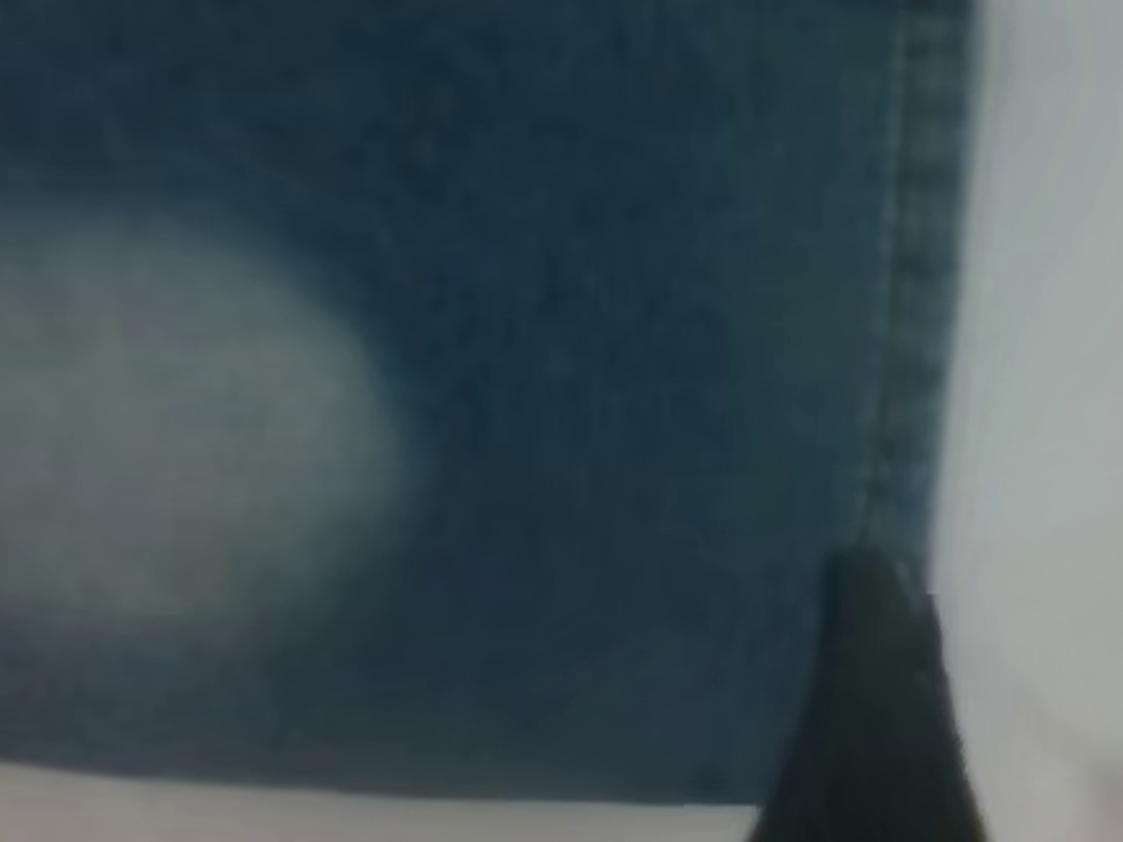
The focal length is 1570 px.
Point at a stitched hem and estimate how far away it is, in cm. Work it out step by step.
Position in the image: (928, 138)
Endpoints: (883, 255), (955, 261)
Size in the image = √((955 - 883)² + (261 - 255)²) = 72 px
True size ≈ 1.5 cm
Distance = focal length × true size / size in the image = 1570 × 1.5 / 72 = 32.7 cm
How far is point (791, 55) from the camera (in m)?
0.342
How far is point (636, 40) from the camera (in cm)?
35.0
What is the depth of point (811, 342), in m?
0.330
